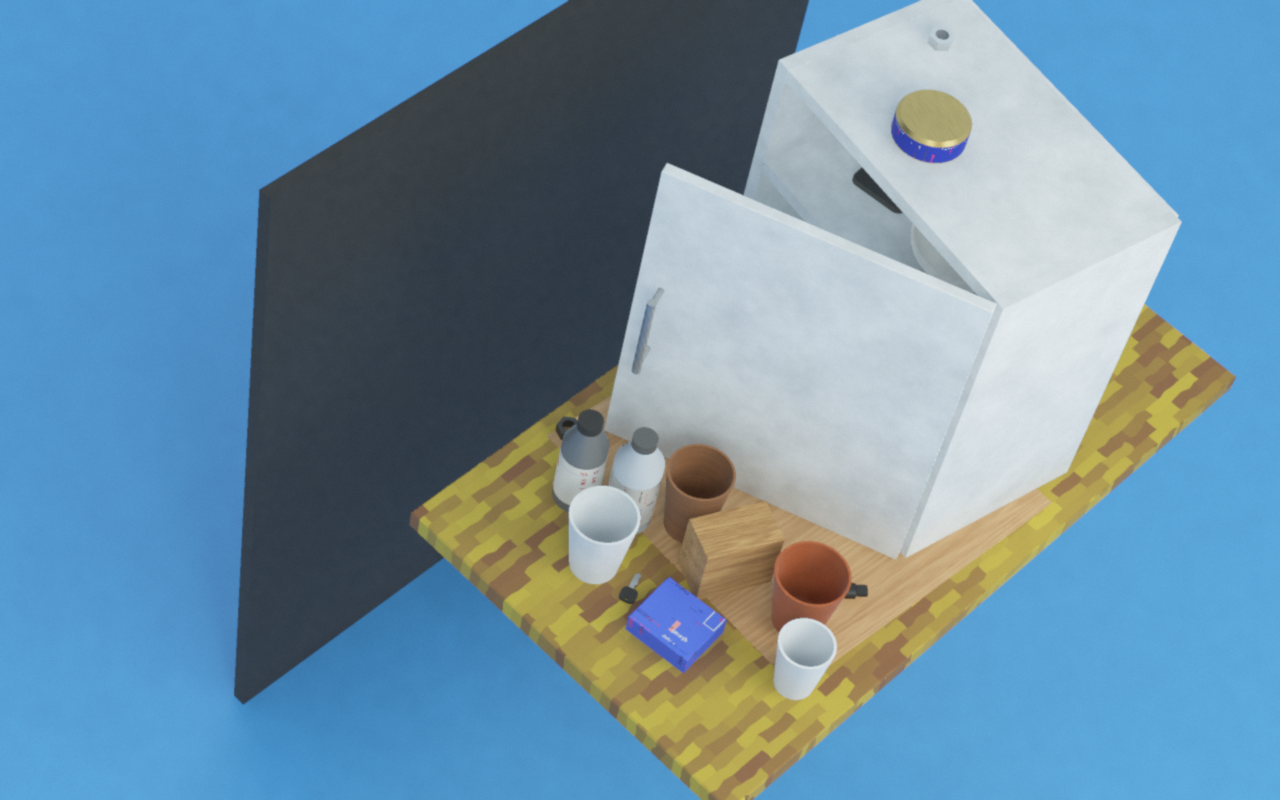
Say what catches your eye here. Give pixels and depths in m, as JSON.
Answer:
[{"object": "box", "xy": [676, 624], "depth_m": 3.134}]

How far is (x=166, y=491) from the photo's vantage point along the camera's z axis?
4.089m

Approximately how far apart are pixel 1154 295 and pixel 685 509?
167.1cm

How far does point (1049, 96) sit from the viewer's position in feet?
10.159

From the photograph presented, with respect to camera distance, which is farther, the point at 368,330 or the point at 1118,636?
the point at 1118,636

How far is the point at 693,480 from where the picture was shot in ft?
10.616

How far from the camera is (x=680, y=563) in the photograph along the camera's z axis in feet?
10.534

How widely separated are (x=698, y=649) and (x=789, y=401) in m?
0.299

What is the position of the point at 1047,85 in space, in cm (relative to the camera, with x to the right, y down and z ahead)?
(45.9, -35.4, 310.6)

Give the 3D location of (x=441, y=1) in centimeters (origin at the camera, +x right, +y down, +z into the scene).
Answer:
(-34.4, -69.0, 477.7)

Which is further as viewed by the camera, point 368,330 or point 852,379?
point 368,330

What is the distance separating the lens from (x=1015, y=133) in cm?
305.4

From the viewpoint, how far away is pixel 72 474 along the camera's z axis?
4083mm

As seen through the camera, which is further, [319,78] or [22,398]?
[319,78]

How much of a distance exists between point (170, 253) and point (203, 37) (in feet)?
1.562

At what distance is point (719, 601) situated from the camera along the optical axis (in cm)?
319.5

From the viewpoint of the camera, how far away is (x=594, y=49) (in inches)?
132.75

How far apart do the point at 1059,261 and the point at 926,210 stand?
0.498 ft
